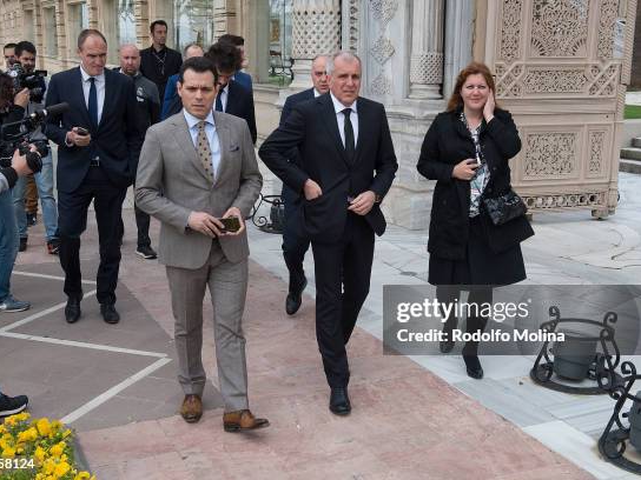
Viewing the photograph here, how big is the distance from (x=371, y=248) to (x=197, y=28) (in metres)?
14.1

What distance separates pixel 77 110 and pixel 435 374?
125 inches

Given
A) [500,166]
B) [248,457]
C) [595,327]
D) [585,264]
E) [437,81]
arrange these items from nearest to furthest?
[248,457], [500,166], [595,327], [585,264], [437,81]

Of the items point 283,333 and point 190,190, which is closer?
point 190,190

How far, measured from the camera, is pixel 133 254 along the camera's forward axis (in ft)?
26.1

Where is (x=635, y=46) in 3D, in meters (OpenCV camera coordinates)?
(8.62, -5.30, 21.39)

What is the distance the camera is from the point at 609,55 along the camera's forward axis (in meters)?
9.18

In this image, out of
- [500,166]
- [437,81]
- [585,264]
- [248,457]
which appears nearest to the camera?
[248,457]

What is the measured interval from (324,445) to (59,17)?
107 feet

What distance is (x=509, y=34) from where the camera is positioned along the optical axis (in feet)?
28.2

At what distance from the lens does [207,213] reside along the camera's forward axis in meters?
4.00

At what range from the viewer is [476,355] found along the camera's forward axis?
16.1 feet

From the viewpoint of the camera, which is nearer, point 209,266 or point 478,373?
point 209,266

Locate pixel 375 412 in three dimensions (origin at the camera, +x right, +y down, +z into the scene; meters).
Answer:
(0.31, 0.97, 4.41)

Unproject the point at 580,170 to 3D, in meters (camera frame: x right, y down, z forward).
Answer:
(3.09, -0.83, 9.30)

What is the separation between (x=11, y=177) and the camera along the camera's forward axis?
3863 millimetres

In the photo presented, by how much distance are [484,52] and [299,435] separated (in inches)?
226

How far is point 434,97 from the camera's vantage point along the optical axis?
9.01 meters

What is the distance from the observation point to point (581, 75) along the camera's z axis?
29.7 ft

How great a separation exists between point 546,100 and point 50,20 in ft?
108

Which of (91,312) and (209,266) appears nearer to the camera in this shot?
(209,266)

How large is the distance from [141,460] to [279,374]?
4.21 feet

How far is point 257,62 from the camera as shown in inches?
585
